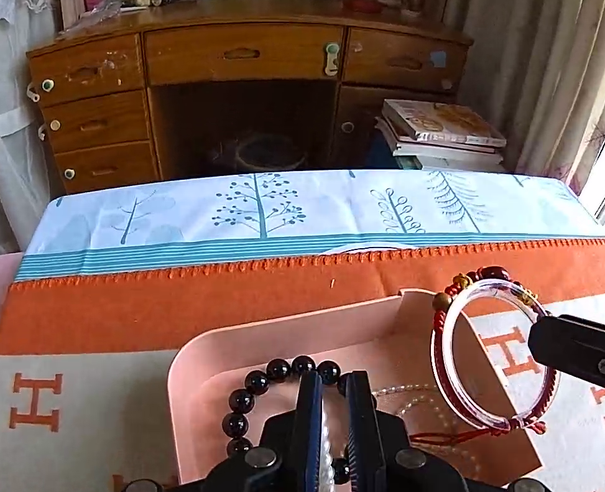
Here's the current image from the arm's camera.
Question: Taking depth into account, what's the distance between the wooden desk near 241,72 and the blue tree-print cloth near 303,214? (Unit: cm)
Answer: ~69.1 centimeters

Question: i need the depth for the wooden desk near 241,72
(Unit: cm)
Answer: ~88.6 centimeters

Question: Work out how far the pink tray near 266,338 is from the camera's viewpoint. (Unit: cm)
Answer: ~21.7 centimeters

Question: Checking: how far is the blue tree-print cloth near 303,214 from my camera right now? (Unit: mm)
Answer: ~351 millimeters

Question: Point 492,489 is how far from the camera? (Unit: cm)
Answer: ~6.4 centimeters

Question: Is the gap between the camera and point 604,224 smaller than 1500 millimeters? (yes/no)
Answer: yes

